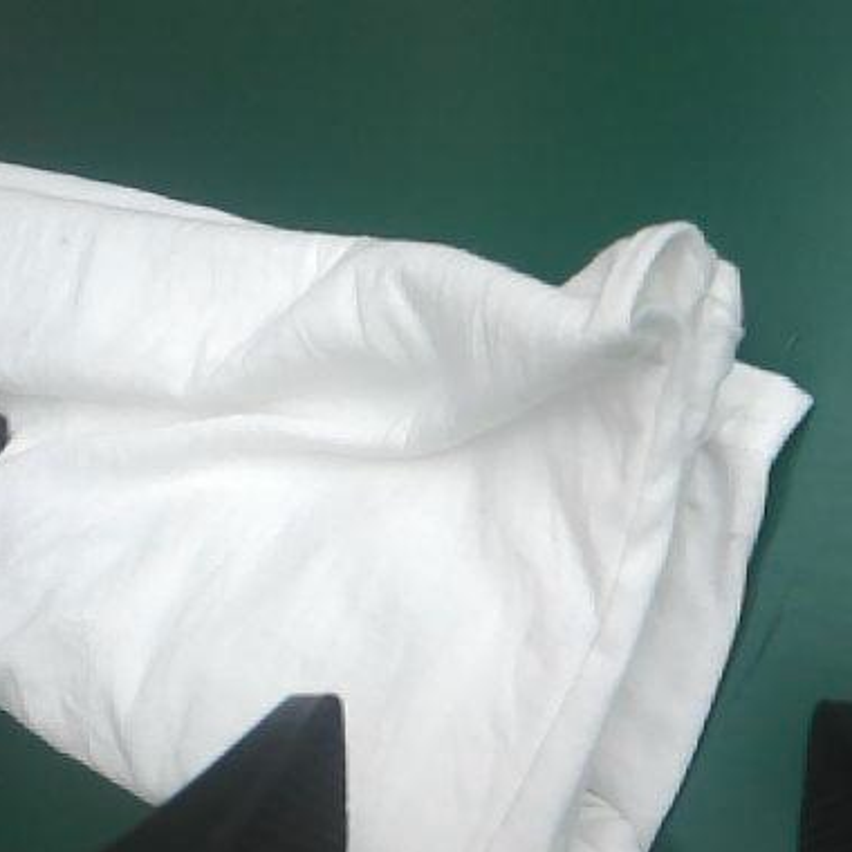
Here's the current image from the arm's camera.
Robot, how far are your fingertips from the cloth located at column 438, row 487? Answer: 15.1 cm
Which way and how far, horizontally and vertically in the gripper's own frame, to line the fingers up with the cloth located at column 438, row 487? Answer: left by 3.2 cm and down by 2.1 cm
